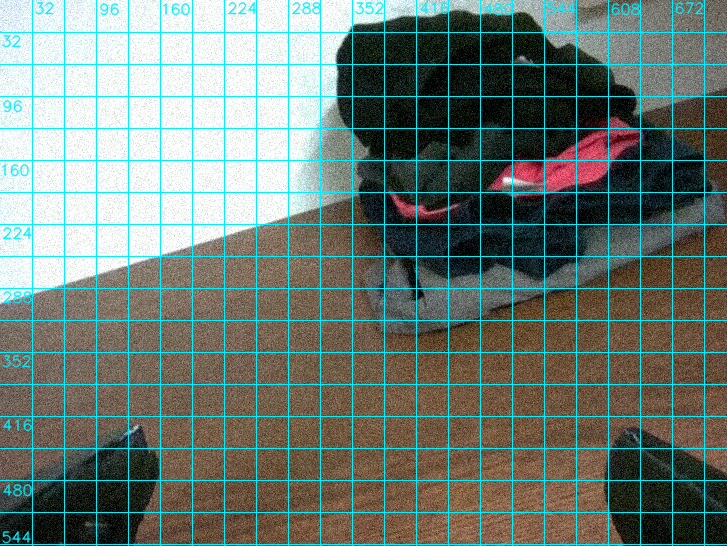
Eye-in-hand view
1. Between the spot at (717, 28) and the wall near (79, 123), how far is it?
approximately 75.6 cm
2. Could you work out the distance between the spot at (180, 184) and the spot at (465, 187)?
approximately 37.0 cm
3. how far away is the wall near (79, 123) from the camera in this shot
approximately 54.3 cm
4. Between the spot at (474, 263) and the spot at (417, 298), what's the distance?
approximately 5.1 cm
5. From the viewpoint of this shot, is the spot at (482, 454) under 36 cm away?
yes
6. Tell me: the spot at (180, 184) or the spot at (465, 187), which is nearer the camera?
the spot at (465, 187)
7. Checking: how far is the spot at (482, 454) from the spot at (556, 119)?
approximately 26.0 cm
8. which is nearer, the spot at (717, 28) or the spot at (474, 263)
the spot at (474, 263)
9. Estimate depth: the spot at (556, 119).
approximately 37.9 cm
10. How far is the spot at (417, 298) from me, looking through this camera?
approximately 37.3 cm
